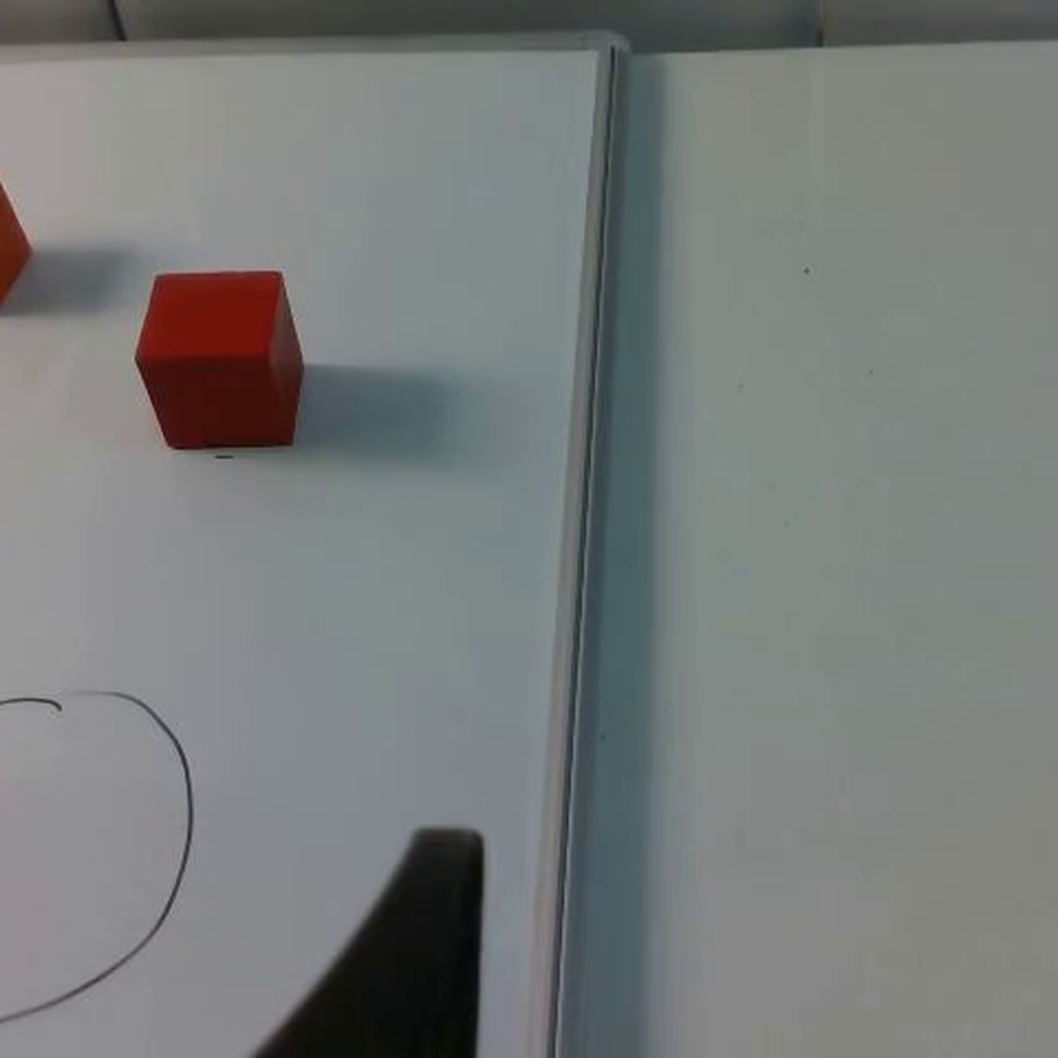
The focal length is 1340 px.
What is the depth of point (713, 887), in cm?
41.1
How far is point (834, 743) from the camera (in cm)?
44.1
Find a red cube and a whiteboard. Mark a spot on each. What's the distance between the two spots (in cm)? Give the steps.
Red cube: pixel (217, 351), depth ≈ 50.4 cm
Whiteboard: pixel (340, 611), depth ≈ 48.7 cm
Gap across the image ≈ 10.8 cm
Depth gap = 50.4 − 48.7 = 1.7 cm
Straight-line distance = √(gap across the image² + depth gap²) = √(10.8² + 1.7²) = 10.9 cm
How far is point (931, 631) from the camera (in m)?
0.467
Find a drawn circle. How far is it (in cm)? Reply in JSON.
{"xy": [133, 704], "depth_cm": 46.6}
